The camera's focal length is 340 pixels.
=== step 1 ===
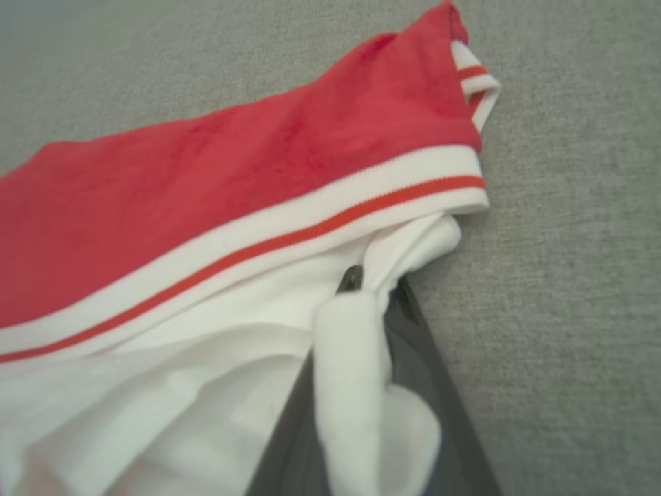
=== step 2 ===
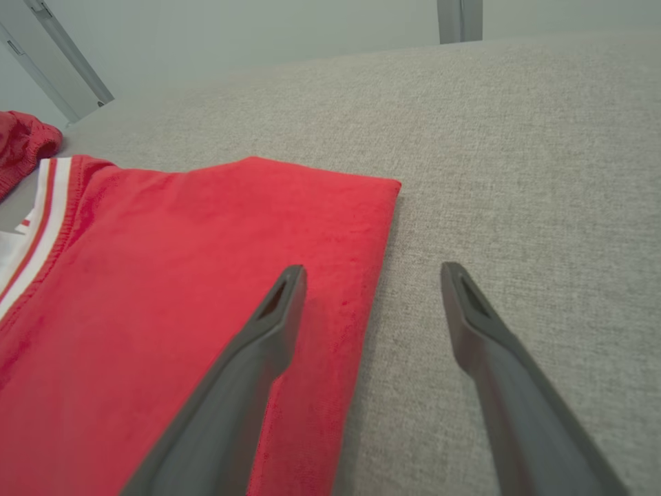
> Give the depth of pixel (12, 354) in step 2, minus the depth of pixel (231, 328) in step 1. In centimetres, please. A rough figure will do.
5 cm.
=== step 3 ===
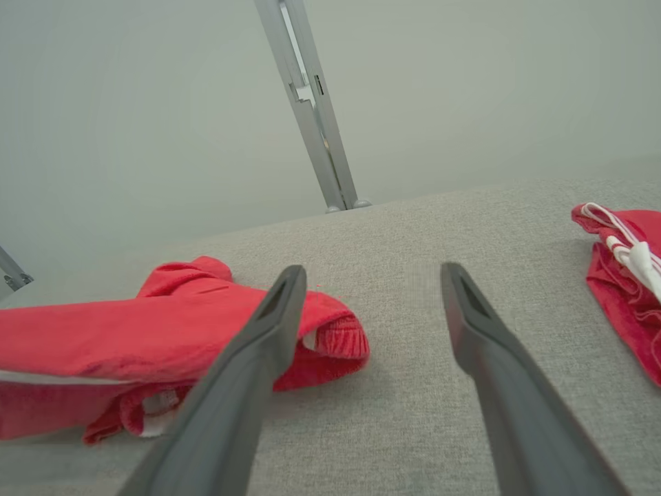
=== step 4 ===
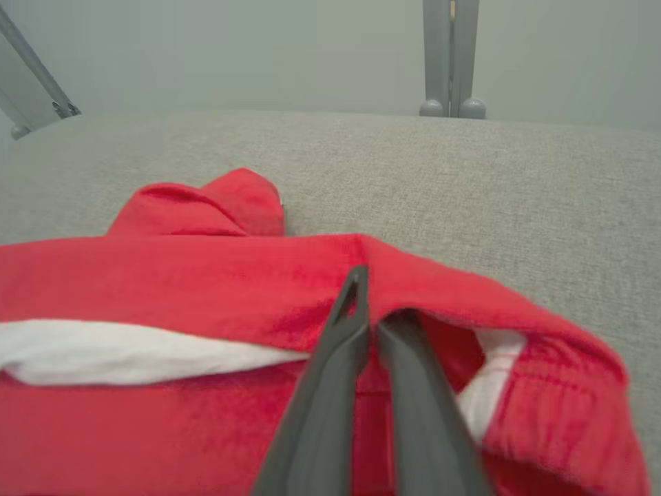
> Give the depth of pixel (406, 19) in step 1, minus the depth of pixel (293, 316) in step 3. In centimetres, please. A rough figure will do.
4 cm.
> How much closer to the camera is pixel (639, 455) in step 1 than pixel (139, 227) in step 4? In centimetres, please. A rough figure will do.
8 cm.
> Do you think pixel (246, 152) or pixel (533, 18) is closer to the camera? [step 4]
Pixel (246, 152).
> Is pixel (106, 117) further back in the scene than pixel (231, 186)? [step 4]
Yes.
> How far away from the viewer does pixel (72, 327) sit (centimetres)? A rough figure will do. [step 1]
Approximately 12 cm.
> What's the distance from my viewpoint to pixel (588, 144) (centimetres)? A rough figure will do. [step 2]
Approximately 16 cm.
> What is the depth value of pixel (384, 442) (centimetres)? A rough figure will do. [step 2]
Approximately 11 cm.
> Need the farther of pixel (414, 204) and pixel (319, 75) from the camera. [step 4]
Pixel (319, 75).
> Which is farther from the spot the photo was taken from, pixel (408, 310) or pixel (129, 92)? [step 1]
Pixel (129, 92).
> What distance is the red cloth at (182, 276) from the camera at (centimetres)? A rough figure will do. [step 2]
Approximately 15 cm.
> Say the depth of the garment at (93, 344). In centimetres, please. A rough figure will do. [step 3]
Approximately 18 cm.
